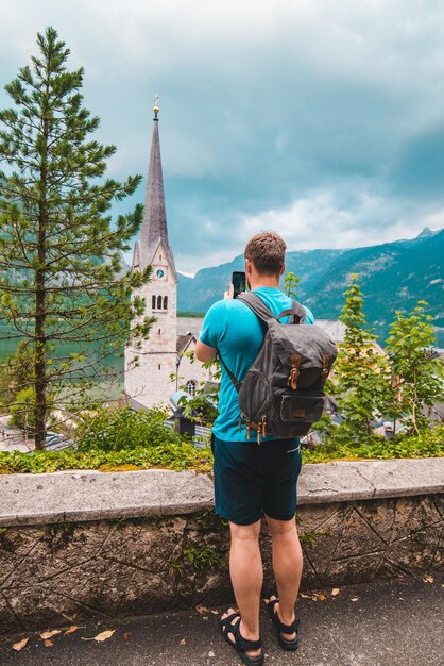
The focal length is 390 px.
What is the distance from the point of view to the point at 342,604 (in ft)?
6.92

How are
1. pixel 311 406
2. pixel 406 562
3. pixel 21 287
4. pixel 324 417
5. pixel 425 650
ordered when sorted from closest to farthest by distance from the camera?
pixel 311 406 → pixel 425 650 → pixel 406 562 → pixel 324 417 → pixel 21 287

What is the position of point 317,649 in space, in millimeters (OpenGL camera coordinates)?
(442, -1468, -1811)

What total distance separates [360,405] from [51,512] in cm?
269

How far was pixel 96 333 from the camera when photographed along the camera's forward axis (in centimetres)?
740

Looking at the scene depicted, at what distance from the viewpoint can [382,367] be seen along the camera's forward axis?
12.4 feet

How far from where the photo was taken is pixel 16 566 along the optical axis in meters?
1.82

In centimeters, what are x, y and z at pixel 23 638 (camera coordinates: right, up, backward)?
(-93, -143, -183)

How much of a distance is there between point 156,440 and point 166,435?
11cm

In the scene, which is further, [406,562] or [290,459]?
[406,562]

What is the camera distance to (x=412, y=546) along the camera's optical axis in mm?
2311

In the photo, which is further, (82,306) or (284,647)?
(82,306)

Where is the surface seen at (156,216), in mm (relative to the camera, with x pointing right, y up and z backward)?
(-7251, 12911, -43250)

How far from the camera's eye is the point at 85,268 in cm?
728

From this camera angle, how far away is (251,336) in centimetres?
162

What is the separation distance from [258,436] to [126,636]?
1.24 meters

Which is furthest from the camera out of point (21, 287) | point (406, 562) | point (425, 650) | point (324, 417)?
point (21, 287)

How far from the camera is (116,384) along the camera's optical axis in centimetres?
871

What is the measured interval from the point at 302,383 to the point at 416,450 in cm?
183

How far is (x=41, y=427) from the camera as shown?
22.5 feet

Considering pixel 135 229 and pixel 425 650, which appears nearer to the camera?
pixel 425 650

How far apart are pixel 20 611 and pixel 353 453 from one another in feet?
7.12

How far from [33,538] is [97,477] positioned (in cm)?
41
